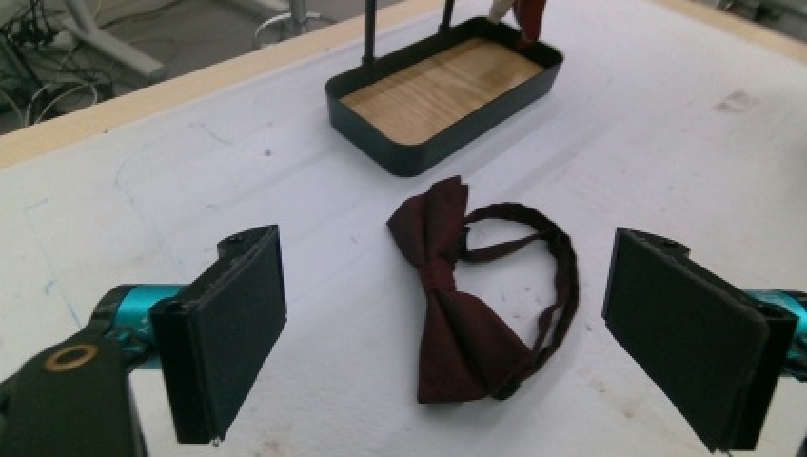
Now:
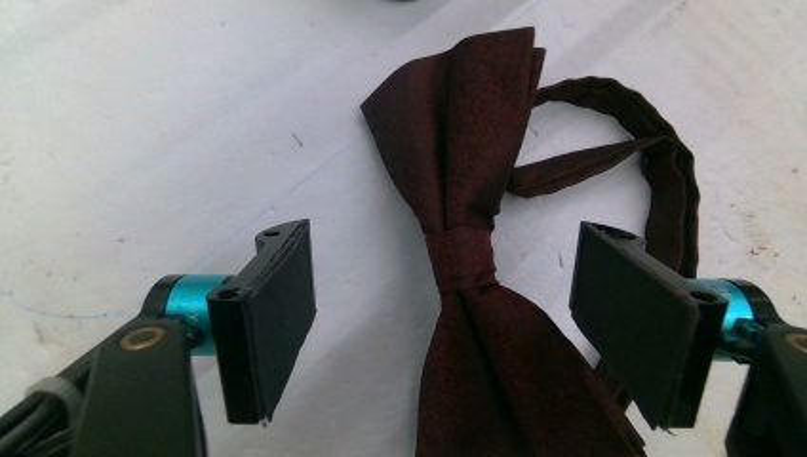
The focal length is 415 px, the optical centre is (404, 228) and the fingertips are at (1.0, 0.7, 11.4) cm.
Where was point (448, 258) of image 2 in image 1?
[429, 277]
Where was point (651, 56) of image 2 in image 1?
[549, 195]
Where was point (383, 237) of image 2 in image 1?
[399, 284]
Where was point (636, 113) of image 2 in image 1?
[536, 218]
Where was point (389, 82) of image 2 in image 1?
[399, 208]
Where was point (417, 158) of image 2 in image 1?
[413, 236]
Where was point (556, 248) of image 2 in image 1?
[499, 291]
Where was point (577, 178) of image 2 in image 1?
[506, 252]
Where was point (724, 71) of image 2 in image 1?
[594, 200]
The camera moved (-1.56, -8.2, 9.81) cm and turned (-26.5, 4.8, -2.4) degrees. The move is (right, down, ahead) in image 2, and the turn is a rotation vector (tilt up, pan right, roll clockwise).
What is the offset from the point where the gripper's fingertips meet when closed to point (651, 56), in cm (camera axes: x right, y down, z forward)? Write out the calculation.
Same point in image 1: (549, 195)
Lens distortion: small
With the camera's turn undone = (549, 195) rotated by (26.5, -4.8, 2.4) degrees = (536, -11)
Shift in x = 536 - 651 = -115 px
Pixels from centre = 536 - 404 = 132 px
Depth = (focal length * move right - pixels from centre * move ahead) / shift = (415 * (-1.56) - 132 * 9.81) / (-115) = (-647.4 - 1294.92) / (-115) = -1942.32 / (-115) = 16.9 cm
Right of the camera ~ 10.2 cm
Down from the camera ~ -7.1 cm
Offset = (right, down, depth) - fingertips = (10.2, -7.1, 16.9) - (1.0, 0.7, 11.4) = (9.2, -7.8, 5.5) cm
If I closed now, would that point be between the fingertips? no
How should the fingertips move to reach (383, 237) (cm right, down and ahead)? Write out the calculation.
Same point in image 1: (399, 284)
Lens distortion: small
With the camera's turn undone = (399, 284) rotated by (26.5, -4.8, 2.4) degrees = (364, 85)
Shift in y = 85 - 237 = -152 px
Pixels from centre = 85 - 228 = -143 px
Depth = (focal length * move down - pixels from centre * move ahead) / shift = (415 * (-8.2) - (-143) * 9.81) / (-152) = (-3403 - (-1402.83)) / (-152) = -2000.17 / (-152) = 13.2 cm
Right of the camera = (x - centre x) * depth / focal length = (383 - 404) * 13.2 / 415 = -0.7 cm
Down from the camera = (y - centre y) * depth / focal length = (237 - 228) * 13.2 / 415 = 0.3 cm
Offset = (right, down, depth) - fingertips = (-0.7, 0.3, 13.2) - (1.0, 0.7, 11.4) = (-1.7, -0.4, 1.8) cm
If I closed now, would that point be between the fingertips? no
